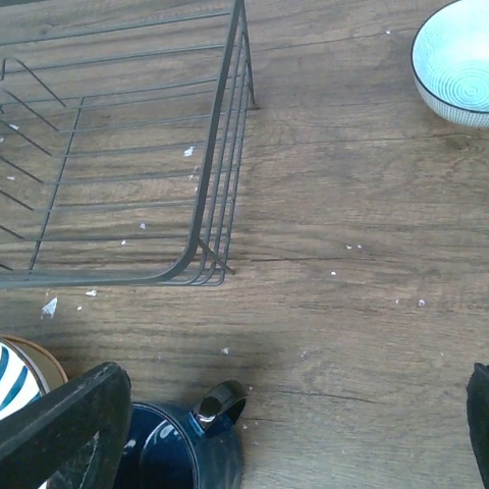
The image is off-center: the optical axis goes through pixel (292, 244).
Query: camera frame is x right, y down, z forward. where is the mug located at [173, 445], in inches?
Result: (-3.2, 5.5, 10.7)
